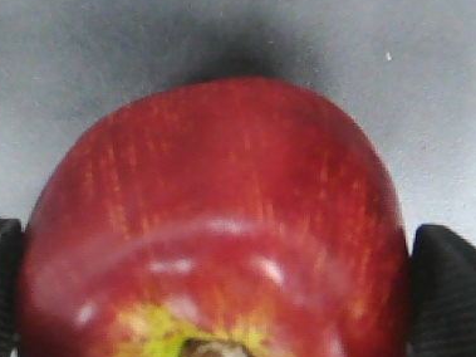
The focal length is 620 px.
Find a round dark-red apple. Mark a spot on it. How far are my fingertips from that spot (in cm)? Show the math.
Where the fingertips would meet: pixel (225, 268), depth: about 12.0 cm
Round dark-red apple: pixel (215, 285), depth: about 9.2 cm
Ahead = object depth - fingertip depth = 9.2 - 12.0 = -2.8 cm
Right of the fingertips: about -0.2 cm
Down from the fingertips: about -0.4 cm
Total distance = sqrt(ahead^2 + right^2 + down^2) = sqrt((-2.8)^2 + (-0.2)^2 + (-0.4)^2) = 2.8 cm
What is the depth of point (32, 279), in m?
0.095
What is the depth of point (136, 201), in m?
0.096
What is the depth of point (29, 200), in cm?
17.2
